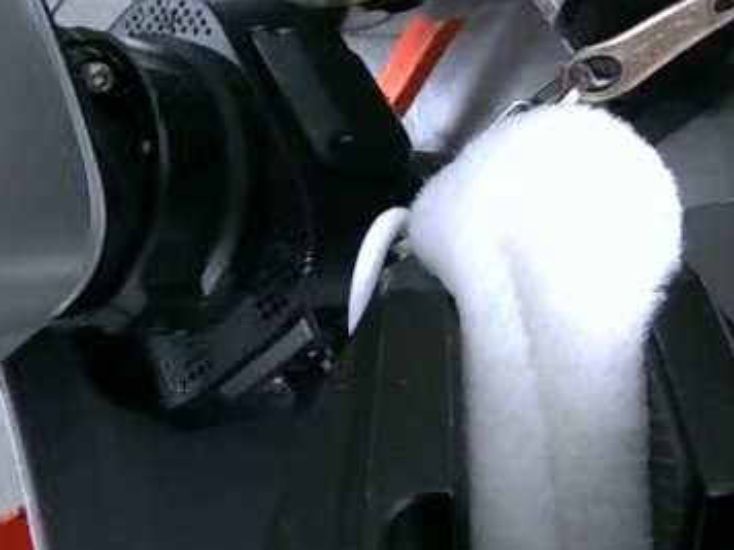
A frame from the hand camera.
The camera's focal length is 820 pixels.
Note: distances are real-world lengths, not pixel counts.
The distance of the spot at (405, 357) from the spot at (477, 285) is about 0.9 centimeters.
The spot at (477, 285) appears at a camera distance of 7.3 centimeters.
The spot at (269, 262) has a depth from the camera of 15.8 centimeters.
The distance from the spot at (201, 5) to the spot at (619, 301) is 13.3 centimeters.
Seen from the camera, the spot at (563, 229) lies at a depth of 7.3 centimeters.
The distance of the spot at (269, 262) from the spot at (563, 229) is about 9.3 centimeters.
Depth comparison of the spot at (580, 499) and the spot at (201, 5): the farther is the spot at (201, 5).
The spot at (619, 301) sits 7.1 centimeters from the camera.
